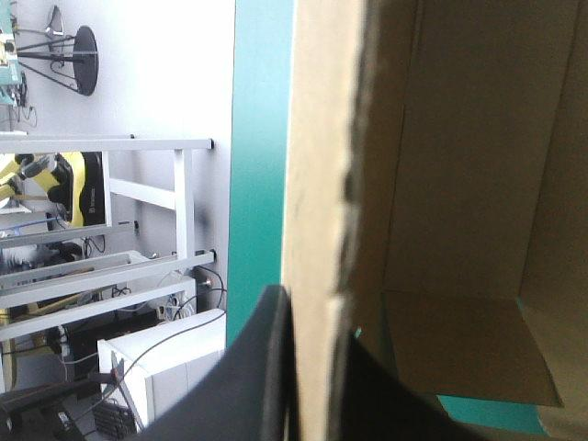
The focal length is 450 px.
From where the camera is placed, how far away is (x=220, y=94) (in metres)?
2.383

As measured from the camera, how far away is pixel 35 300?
200.9cm

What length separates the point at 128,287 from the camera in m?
2.540

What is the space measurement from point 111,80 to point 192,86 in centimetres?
115.9

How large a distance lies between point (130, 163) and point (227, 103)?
50.53 inches

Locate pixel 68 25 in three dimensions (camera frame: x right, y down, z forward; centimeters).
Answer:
(-193.0, -149.5, 397.6)

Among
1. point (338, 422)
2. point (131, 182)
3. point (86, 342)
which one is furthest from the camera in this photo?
point (131, 182)

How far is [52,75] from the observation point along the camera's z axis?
4.348m

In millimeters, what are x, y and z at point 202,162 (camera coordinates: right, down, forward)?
(-502, -201, 2565)

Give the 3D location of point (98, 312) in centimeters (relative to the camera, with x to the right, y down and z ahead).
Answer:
(-93.0, 55.7, 221.1)

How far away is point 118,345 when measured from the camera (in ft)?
6.220

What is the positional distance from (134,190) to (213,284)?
3.120 ft

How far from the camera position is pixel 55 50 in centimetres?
402.7

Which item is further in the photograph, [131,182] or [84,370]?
[131,182]

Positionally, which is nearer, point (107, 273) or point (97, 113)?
point (107, 273)

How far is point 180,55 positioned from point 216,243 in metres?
1.118

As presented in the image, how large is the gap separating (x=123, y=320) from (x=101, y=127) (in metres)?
1.832

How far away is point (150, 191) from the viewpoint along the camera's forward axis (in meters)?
2.911

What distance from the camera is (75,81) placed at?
3.876 metres

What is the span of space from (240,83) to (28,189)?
3.753 metres

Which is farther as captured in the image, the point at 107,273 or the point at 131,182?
the point at 131,182

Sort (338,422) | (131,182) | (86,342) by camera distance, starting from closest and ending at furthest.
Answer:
(338,422) → (86,342) → (131,182)

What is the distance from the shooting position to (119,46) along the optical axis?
3.265m
